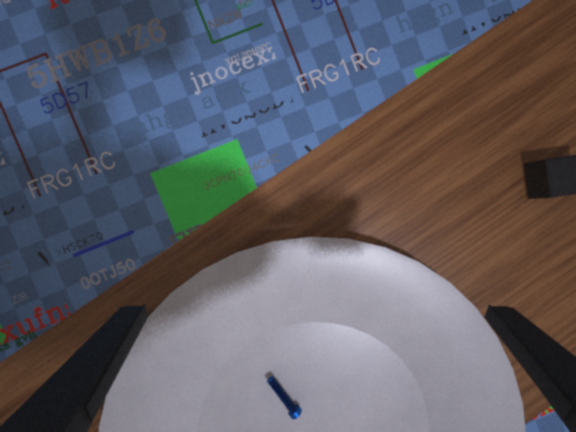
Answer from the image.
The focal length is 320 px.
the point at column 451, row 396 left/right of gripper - Right.
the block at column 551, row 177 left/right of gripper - Right.
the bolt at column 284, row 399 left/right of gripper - Left.
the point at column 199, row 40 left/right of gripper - Left.
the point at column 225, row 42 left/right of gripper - Left.
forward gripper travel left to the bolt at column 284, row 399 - 0.044 m.
